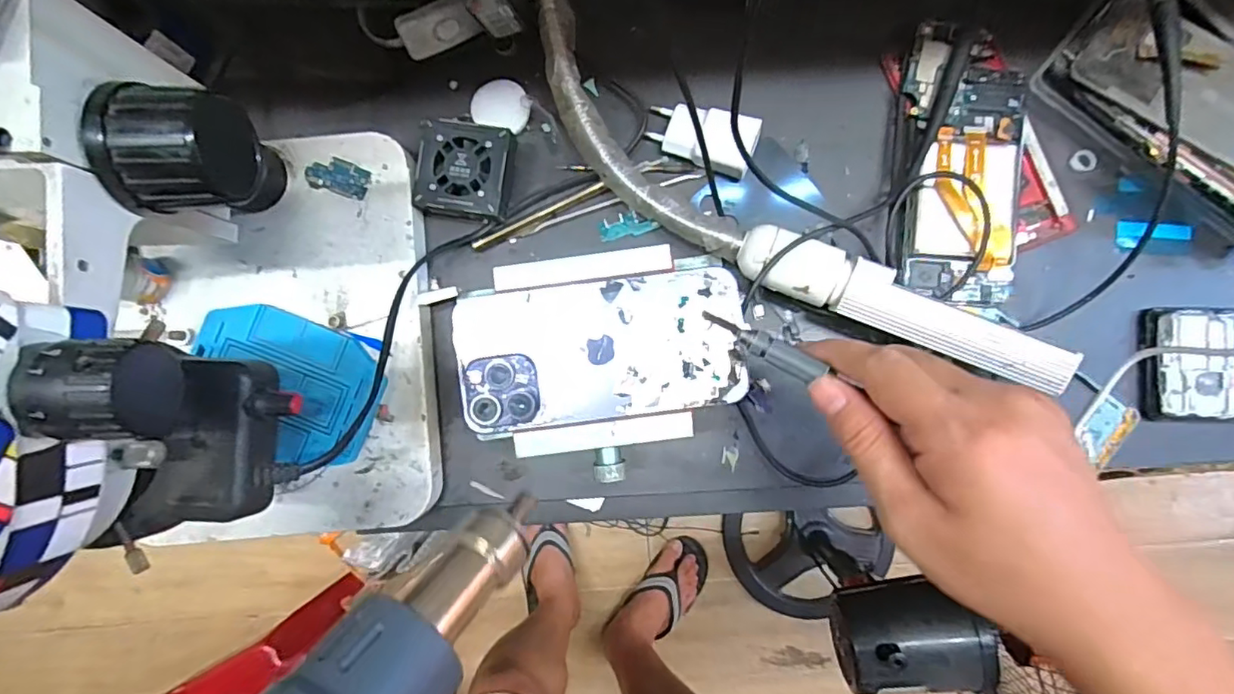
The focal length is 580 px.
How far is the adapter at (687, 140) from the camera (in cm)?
38.1
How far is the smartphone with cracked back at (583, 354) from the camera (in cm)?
32.2
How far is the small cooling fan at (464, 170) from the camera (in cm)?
38.5
